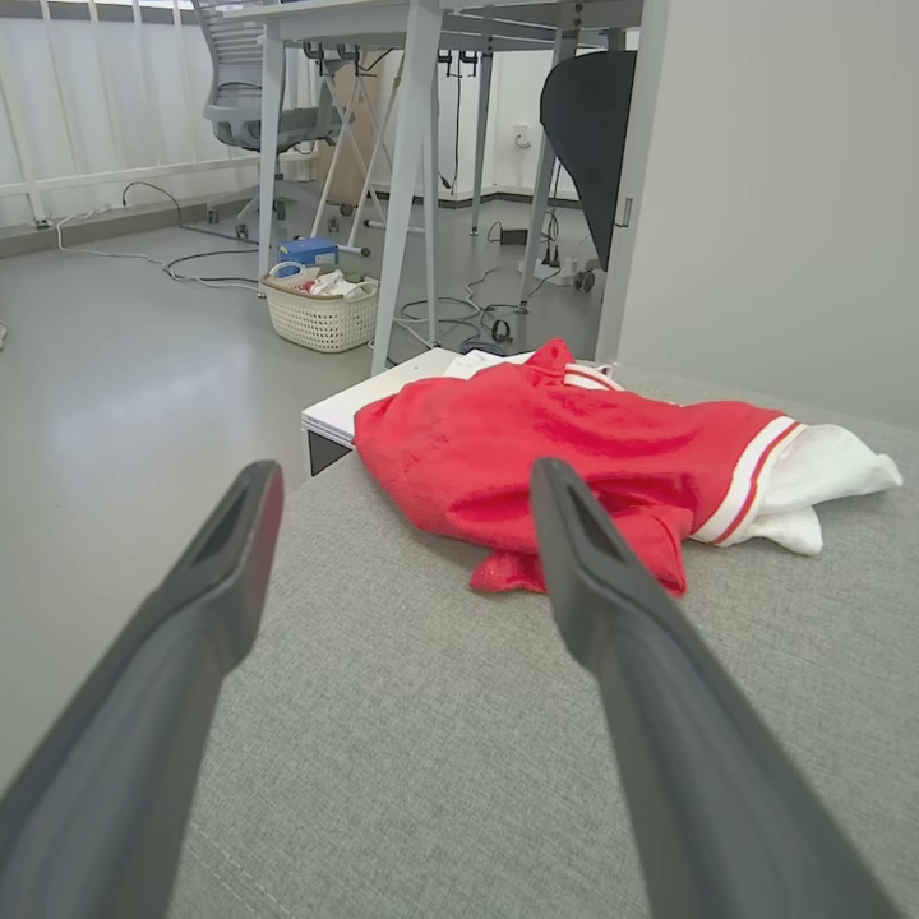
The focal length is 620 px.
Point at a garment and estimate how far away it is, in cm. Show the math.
Position in the image: (709, 470)
Edges: (365, 463), (896, 470)
Span in the image = sqrt((896 - 365)^2 + (470 - 463)^2) = 531 px
Physical span: about 29.1 cm
Distance = focal length * physical span / span in the image = 620 * 29.1 / 531 = 34.0 cm
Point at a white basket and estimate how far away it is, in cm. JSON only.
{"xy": [328, 323], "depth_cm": 147.5}
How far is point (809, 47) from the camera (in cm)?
56.5
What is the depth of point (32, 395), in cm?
143.1
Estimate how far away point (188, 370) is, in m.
1.527
